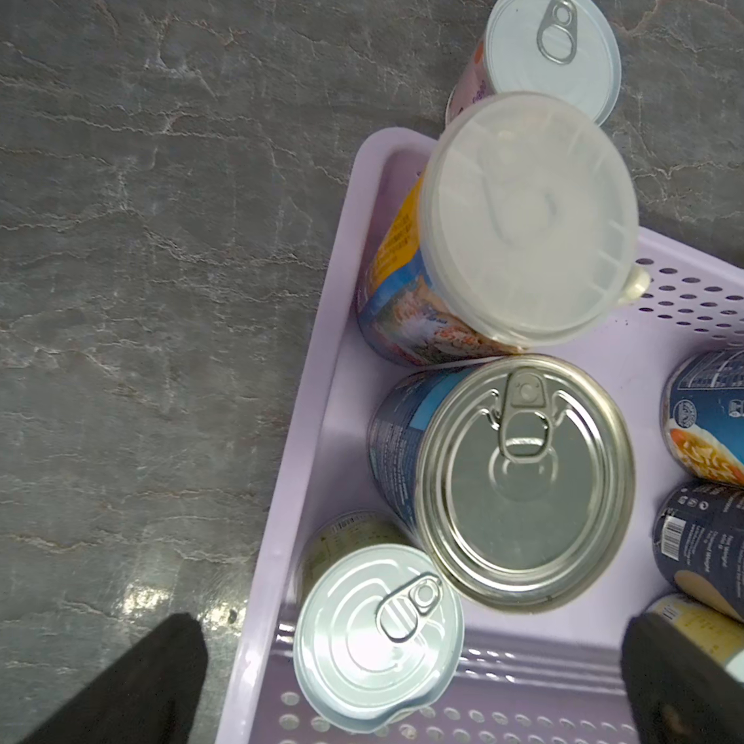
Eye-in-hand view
pre-approach fingertip alignment for the pink can near 546,47:
0.070 metres to the right and 0.130 metres up.
gripper advance to level with the pink can near 546,47:
0.204 metres.
